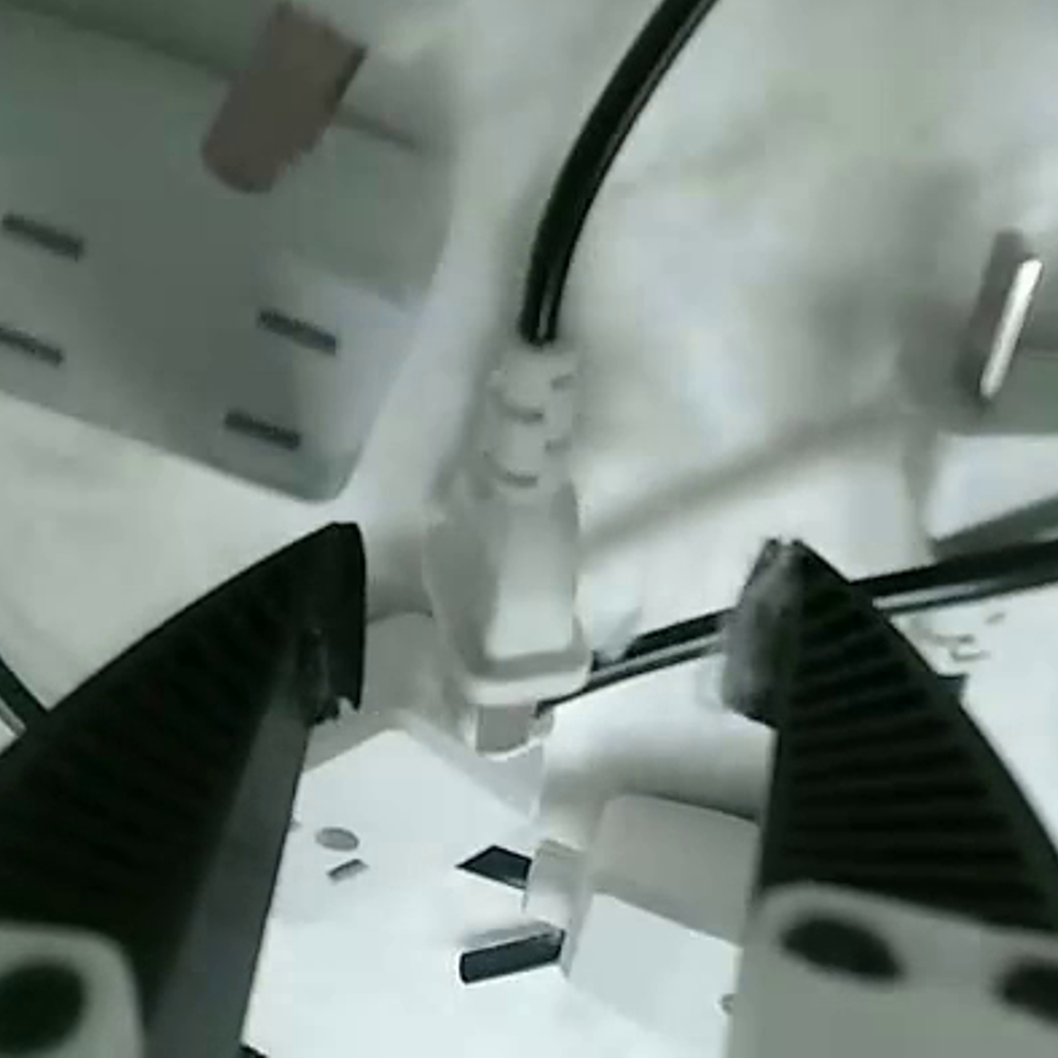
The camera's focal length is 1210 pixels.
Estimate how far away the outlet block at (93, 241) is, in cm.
10.5
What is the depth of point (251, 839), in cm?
10.0
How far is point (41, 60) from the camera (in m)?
0.098
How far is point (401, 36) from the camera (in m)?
0.081
